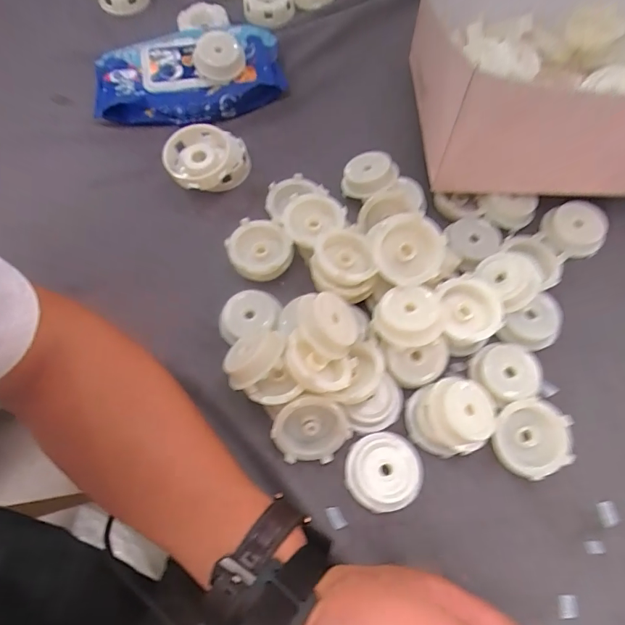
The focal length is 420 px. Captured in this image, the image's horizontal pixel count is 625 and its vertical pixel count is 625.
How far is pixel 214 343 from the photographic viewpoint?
365 mm

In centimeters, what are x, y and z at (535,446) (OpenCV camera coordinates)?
(16.7, 10.0, 31.1)

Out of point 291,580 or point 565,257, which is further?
point 565,257

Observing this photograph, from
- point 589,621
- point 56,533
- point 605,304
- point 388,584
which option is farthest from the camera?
point 56,533

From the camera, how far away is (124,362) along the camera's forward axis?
293 millimetres

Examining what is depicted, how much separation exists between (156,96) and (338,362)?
344mm

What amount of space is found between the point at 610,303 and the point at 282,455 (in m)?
0.306

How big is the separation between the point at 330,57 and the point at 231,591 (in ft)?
1.770

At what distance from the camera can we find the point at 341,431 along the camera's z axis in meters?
0.312

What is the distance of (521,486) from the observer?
0.311 metres

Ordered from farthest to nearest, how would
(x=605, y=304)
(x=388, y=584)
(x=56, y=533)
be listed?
(x=56, y=533) → (x=605, y=304) → (x=388, y=584)

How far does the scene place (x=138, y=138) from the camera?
44.6cm

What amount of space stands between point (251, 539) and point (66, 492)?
1.507 ft

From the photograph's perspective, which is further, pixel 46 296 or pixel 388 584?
pixel 46 296

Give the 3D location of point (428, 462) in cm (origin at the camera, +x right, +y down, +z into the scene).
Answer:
(8.9, 11.5, 31.9)

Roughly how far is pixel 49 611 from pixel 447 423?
39.3 centimetres

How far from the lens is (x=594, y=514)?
0.996 feet

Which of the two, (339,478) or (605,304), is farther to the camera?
(605,304)

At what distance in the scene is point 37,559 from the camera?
390mm

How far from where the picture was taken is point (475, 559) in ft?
0.974

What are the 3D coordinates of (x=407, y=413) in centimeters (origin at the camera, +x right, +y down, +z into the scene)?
(7.6, 8.1, 33.2)

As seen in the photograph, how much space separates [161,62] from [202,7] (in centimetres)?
13.9

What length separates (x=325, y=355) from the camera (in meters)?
0.305
